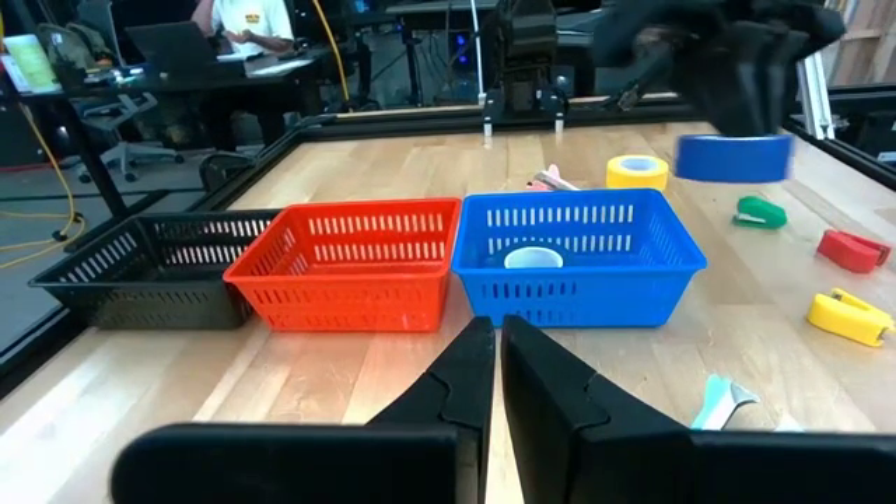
Should the end effector go left or right so it's aligned with the blue basket at (581, 252)?
A) left B) right
Answer: B) right
What lateral offset do the fingertips have to make up to be aligned with the black basket at (147, 259)?
A) right by 0.296 metres B) left by 0.296 metres
Answer: B) left by 0.296 metres
Is the red basket at (356, 259) leftward or rightward of the gripper?
A) right B) left
Answer: B) left
What is the forward (approach-axis) distance from the jaw tips to the black basket at (147, 259)?
A) 0.296 metres B) 0.417 metres
Answer: A) 0.296 metres
From where this photo was taken, how far away is the red basket at (356, 259)?
A) 2.749 metres B) 0.405 metres C) 1.452 metres D) 0.767 metres
Answer: B) 0.405 metres
